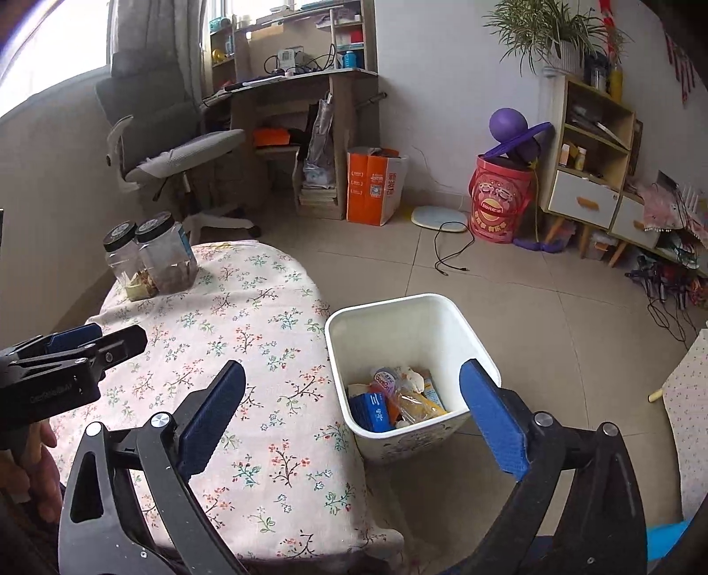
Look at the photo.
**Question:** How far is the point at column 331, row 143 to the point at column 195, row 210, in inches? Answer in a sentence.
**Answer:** Between the point at column 331, row 143 and the point at column 195, row 210, the distance is 28 inches.

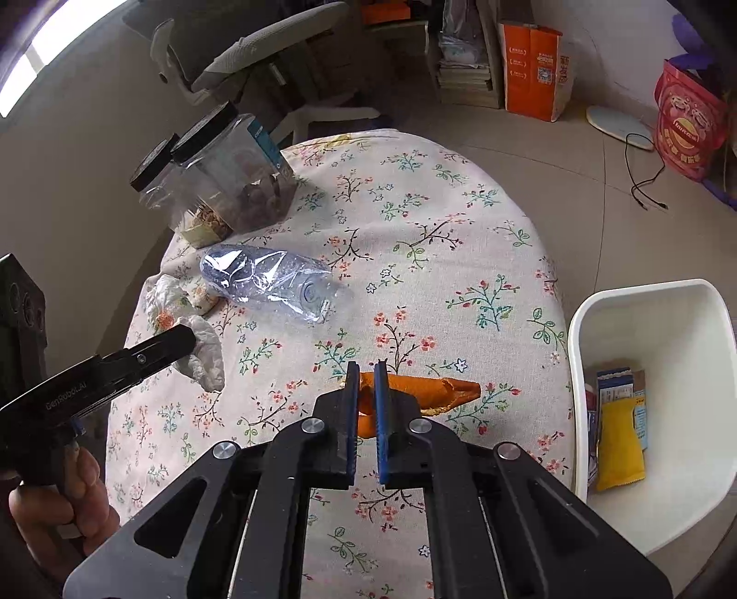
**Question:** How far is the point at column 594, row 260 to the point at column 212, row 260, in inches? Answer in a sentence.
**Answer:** Between the point at column 594, row 260 and the point at column 212, row 260, the distance is 25 inches.

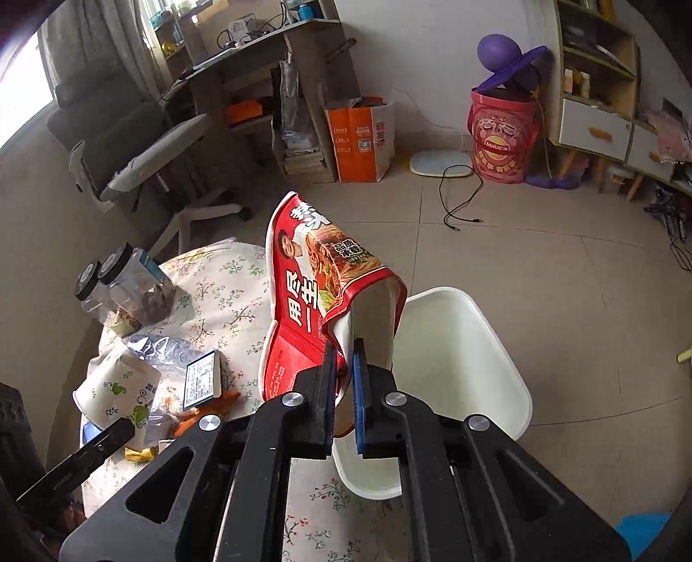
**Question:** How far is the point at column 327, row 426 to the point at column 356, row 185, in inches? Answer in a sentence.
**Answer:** Between the point at column 327, row 426 and the point at column 356, row 185, the distance is 43 inches.

